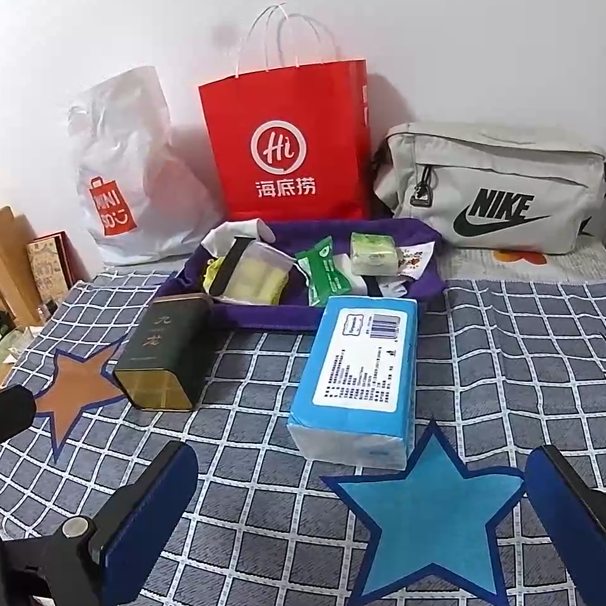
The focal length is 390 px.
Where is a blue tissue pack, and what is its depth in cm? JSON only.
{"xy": [352, 410], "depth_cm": 28.7}
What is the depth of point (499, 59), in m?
0.485
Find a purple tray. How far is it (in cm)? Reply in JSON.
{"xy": [292, 316], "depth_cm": 42.1}
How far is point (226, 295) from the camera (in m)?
0.451
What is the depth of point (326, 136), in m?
0.492
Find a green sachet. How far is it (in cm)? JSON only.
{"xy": [324, 279], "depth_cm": 45.4}
